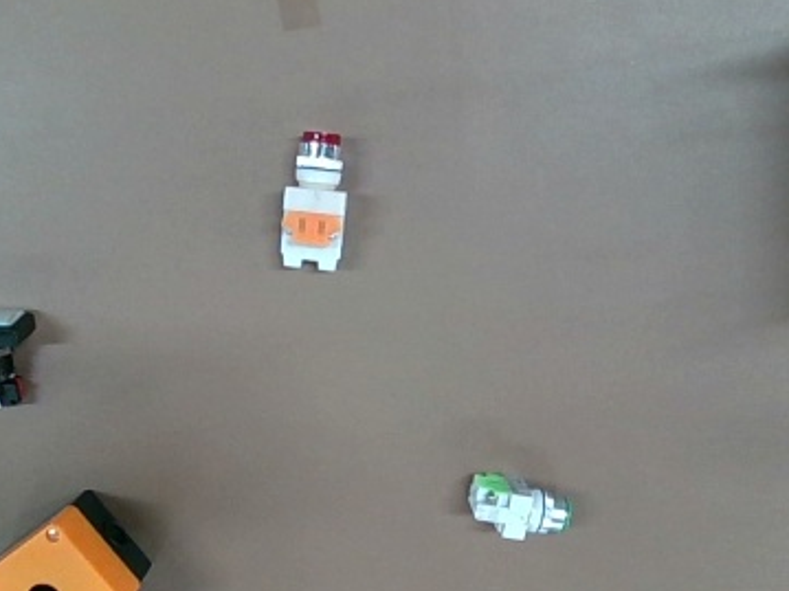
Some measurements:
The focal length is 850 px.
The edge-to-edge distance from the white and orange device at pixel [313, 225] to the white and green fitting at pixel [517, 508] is 6.4in.
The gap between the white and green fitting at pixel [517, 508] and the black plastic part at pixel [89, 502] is 8.6in.
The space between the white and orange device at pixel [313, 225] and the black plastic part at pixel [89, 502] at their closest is 8.1in.
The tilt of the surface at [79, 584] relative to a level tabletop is 3 degrees.
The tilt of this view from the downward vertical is 8 degrees.
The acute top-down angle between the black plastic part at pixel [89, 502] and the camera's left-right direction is 50 degrees.
